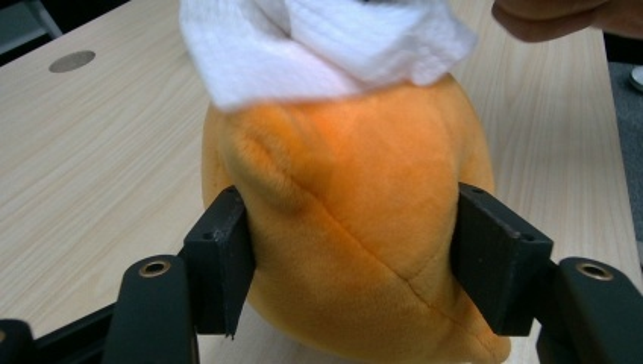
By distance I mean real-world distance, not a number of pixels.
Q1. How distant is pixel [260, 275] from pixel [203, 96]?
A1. 24.7 cm

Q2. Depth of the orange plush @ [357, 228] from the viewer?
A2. 7.4 cm

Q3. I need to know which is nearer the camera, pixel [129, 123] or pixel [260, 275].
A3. pixel [260, 275]

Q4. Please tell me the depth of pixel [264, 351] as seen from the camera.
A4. 15.0 cm

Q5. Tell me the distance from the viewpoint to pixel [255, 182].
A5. 7.5 cm

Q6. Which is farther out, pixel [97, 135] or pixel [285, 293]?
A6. pixel [97, 135]

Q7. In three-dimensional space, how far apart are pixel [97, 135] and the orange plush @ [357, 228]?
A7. 28.2 cm

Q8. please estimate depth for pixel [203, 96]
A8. 29.4 cm

